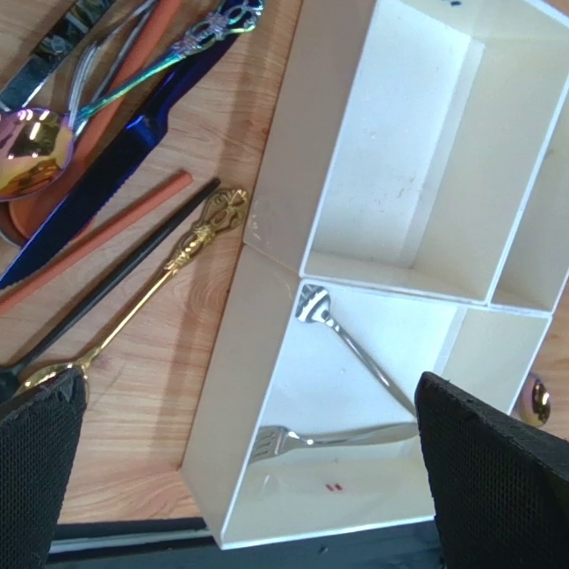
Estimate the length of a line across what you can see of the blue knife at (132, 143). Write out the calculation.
True size ~ 15.6 cm
Endpoints: (15, 283), (220, 40)
Size in pixels = sqrt((220 - 15)**2 + (283 - 40)**2) = 318 px
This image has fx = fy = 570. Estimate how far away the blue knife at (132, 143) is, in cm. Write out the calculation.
Depth = focal length * true size / size in pixels = 570 * 15.6 / 318 = 28.0 cm
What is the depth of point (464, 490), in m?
0.112
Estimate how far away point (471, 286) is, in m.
0.375
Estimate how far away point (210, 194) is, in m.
0.333
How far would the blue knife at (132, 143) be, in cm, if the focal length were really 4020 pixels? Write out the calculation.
Depth = focal length * true size / size in pixels = 4020 * 15.6 / 318 = 197.2 cm
